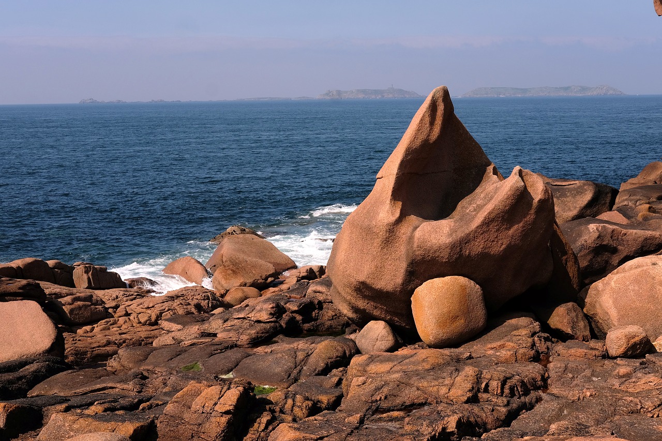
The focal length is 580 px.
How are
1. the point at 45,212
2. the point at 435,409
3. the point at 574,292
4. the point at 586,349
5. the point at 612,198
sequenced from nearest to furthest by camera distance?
the point at 435,409 → the point at 586,349 → the point at 574,292 → the point at 612,198 → the point at 45,212

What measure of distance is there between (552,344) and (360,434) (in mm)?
5728

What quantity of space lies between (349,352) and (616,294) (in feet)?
21.3

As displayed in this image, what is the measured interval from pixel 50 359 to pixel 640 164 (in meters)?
58.9

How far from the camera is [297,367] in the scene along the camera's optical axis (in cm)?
1381

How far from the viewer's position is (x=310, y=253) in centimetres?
3225

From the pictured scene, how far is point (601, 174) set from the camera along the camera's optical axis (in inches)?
2112

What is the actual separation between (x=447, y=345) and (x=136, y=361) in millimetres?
8143

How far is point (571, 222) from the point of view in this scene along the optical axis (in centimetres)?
1781

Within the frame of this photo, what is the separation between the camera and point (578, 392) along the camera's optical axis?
10781mm

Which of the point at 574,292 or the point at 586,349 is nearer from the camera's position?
the point at 586,349

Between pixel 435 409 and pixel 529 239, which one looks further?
pixel 529 239

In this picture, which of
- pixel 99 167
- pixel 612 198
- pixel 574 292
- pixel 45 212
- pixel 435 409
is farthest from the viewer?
pixel 99 167

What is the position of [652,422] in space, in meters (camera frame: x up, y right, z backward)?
(-3.27, 5.21, -9.40)

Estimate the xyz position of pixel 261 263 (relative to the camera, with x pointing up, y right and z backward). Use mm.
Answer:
(-1947, -3131, -26344)

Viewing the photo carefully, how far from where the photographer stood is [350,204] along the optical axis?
46000mm

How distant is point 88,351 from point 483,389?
11980mm

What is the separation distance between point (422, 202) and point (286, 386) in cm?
562

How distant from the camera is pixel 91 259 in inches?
1314

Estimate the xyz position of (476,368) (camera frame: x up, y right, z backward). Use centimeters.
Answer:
(-294, 289, -1155)

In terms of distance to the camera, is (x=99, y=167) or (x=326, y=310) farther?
(x=99, y=167)

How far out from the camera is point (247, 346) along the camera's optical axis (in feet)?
53.5

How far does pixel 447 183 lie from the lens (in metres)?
15.5
